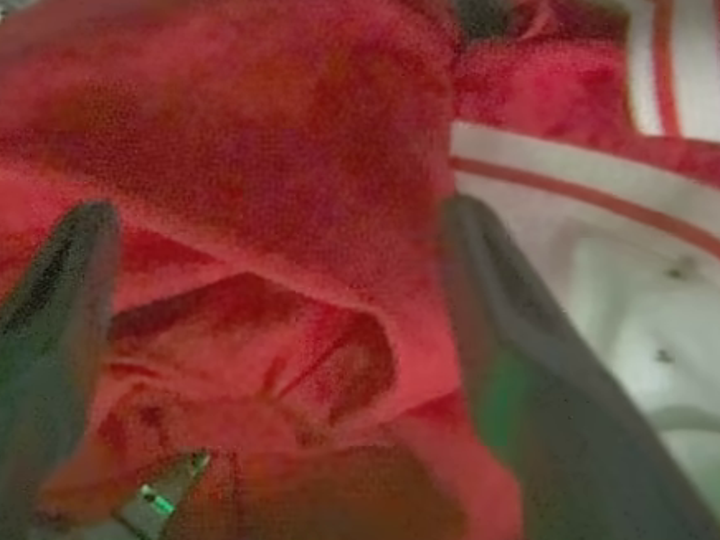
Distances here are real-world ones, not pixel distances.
measured distance pixel (230, 85) to pixel (684, 377) = 12.1 centimetres
pixel (608, 458) depth = 7.4 centimetres
pixel (601, 184) depth (from camera) = 20.5 centimetres
camera-to-pixel (367, 450) distance = 17.8 centimetres
pixel (684, 377) distance to camera = 18.6 centimetres
direct distance pixel (608, 458)–pixel (628, 169) = 14.4 centimetres
true distance pixel (714, 412) to pixel (601, 184) = 5.8 centimetres
